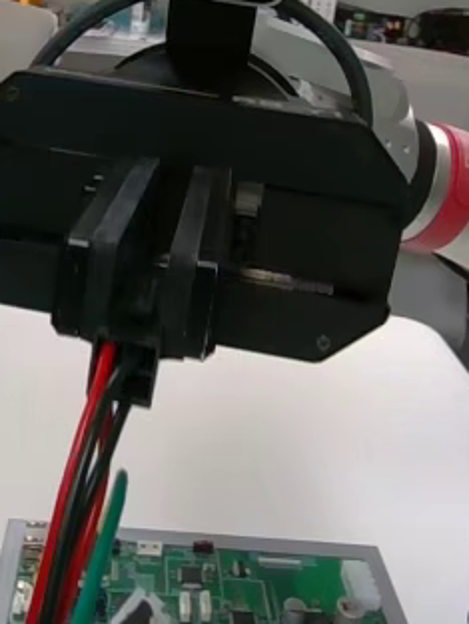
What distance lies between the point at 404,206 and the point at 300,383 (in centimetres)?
70.2

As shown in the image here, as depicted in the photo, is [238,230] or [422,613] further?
[422,613]

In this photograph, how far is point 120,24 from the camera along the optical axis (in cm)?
270.5

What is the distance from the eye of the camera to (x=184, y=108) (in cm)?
19.8

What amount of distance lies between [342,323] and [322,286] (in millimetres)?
11

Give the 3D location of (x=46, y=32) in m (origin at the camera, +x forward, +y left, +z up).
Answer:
(1.885, 0.475, 0.710)

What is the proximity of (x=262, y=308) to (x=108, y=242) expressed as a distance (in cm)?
7.7

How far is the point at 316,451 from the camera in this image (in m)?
0.783

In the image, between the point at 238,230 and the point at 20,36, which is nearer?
the point at 238,230

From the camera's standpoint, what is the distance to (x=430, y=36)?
3017 millimetres

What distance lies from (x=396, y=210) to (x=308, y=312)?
34mm

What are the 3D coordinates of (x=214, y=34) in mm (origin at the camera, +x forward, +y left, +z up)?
(239, 6, 88)

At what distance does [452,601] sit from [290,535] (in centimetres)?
12.6

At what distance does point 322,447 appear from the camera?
0.788 metres

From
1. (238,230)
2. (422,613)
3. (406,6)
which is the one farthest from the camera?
(406,6)

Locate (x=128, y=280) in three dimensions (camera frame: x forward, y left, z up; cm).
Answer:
(14.6, 2.0, 0.6)

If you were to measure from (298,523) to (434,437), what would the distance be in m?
0.217

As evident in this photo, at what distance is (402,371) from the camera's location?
37.60 inches

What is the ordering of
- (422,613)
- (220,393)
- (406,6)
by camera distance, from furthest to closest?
(406,6)
(220,393)
(422,613)

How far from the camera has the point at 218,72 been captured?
0.748 feet

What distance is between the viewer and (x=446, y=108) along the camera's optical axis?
196.5 centimetres

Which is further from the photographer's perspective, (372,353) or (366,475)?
(372,353)

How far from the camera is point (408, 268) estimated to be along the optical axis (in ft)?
6.556
